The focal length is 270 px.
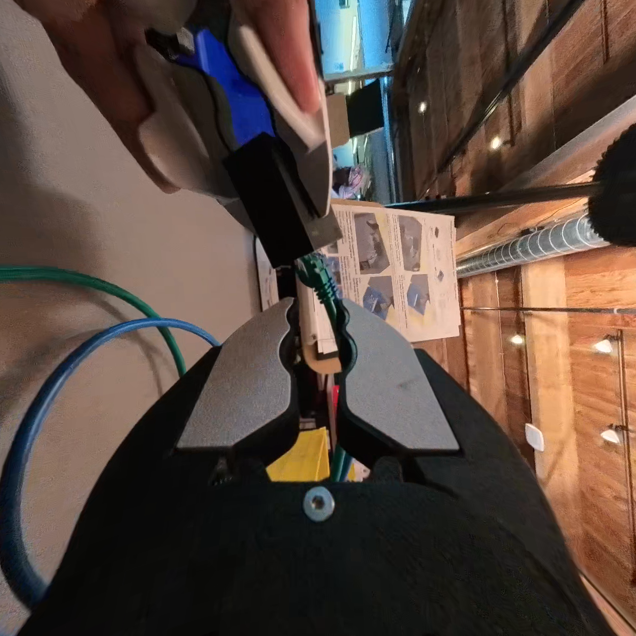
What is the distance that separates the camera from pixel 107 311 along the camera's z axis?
171 millimetres

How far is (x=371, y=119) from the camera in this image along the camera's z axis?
1.711 metres

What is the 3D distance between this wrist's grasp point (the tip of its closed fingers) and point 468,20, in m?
6.347

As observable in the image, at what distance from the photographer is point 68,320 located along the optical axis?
5.74 inches

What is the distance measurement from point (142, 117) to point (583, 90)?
13.751 ft

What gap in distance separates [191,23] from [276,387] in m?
0.167

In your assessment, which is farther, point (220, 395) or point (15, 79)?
point (15, 79)

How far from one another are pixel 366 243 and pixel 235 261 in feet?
0.896

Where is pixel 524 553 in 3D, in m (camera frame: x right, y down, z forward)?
(0.036, 0.041, 0.046)

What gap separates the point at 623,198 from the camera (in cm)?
90.5

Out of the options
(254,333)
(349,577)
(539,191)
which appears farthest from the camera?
(539,191)

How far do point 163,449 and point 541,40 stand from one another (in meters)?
4.150

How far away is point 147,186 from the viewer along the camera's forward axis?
223mm

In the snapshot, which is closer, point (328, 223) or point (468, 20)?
point (328, 223)

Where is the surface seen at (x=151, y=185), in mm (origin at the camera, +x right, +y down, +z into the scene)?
(-143, -114, 229)

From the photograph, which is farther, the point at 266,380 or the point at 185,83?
the point at 185,83

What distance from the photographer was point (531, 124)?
297.6 centimetres

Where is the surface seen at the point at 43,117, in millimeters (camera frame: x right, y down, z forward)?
(-148, -108, 144)

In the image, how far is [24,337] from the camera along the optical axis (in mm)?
124

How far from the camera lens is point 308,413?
93.08 inches

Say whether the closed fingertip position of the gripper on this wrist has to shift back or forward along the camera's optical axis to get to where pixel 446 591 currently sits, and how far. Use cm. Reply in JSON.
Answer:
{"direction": "back", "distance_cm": 10.4}

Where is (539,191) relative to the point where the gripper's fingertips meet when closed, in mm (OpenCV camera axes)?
(723, -404, 726)

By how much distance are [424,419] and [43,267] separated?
0.175 meters

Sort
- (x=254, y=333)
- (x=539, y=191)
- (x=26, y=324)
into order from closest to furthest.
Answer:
(x=254, y=333)
(x=26, y=324)
(x=539, y=191)

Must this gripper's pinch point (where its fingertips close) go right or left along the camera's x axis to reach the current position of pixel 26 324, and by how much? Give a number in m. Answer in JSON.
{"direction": "left", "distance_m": 0.137}

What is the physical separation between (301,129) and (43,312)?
15.3 centimetres

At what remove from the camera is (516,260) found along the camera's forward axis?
2.684 m
